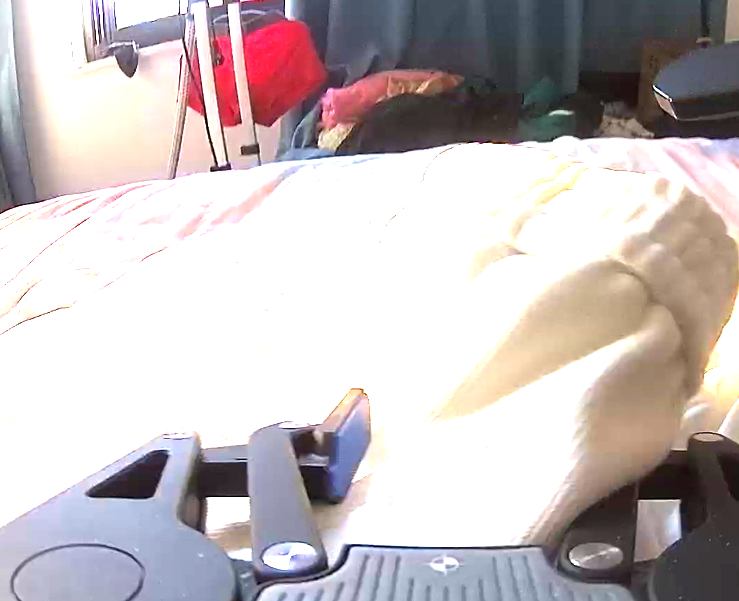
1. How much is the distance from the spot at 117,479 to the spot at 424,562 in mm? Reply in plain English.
Close to 59 mm.
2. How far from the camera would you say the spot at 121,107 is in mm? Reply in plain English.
1541 mm.
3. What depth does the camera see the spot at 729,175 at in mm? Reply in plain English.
Its depth is about 469 mm.
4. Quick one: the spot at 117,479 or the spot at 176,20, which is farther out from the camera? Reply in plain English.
Probably the spot at 176,20.
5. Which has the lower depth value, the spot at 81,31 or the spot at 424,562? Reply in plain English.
Closer: the spot at 424,562
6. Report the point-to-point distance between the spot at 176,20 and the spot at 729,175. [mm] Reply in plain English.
The distance is about 1687 mm.
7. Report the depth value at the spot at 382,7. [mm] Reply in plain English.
It's about 1413 mm away.
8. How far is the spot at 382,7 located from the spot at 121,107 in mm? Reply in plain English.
I get 923 mm.
